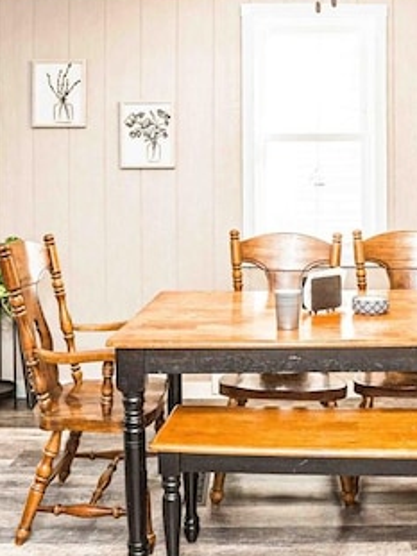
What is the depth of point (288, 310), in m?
2.566
